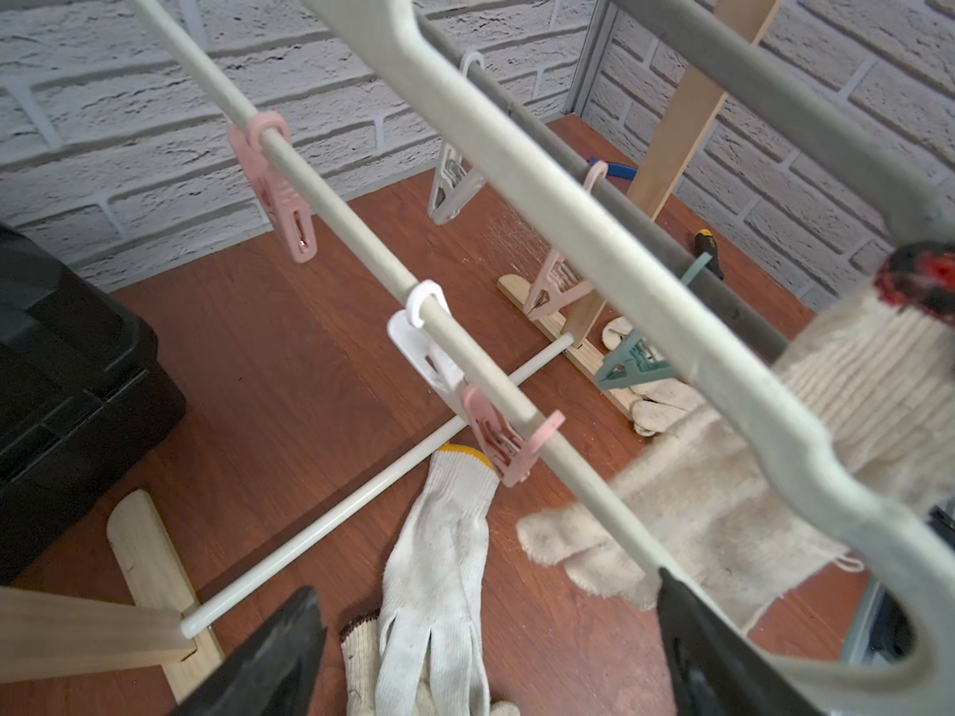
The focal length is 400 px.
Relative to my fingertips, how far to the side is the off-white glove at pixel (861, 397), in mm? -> Right by 100 millimetres.
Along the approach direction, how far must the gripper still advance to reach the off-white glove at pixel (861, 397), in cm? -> 3.2 centimetres.
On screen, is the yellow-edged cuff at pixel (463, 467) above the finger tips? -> Yes.
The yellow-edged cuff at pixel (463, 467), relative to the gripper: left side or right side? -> Left.
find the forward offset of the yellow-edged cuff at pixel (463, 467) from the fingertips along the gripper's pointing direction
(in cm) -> 23.2 centimetres.
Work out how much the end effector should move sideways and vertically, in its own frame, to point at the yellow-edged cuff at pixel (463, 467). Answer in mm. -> Left by 29 millimetres, then down by 156 millimetres.
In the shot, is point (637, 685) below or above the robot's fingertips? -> Below.
